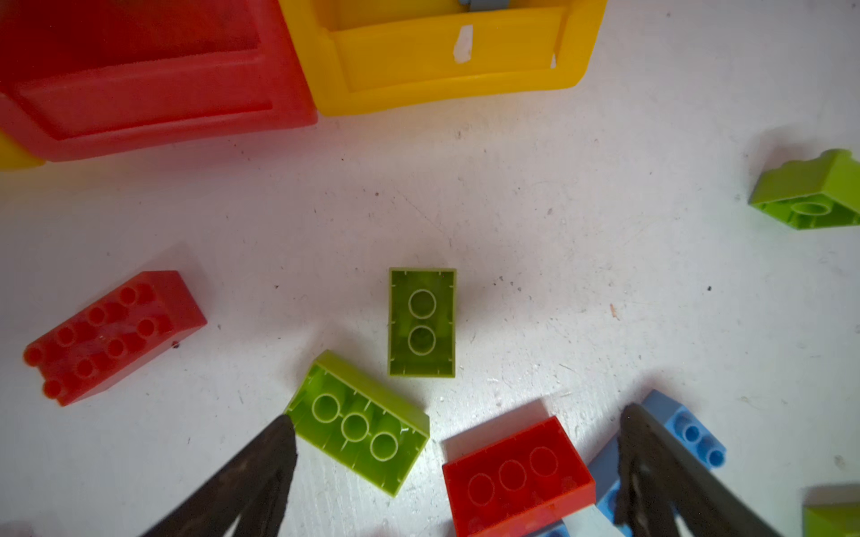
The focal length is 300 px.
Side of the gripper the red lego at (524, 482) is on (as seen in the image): right
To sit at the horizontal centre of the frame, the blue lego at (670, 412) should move left.
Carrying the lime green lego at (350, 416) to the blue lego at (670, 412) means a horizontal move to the right in the frame.
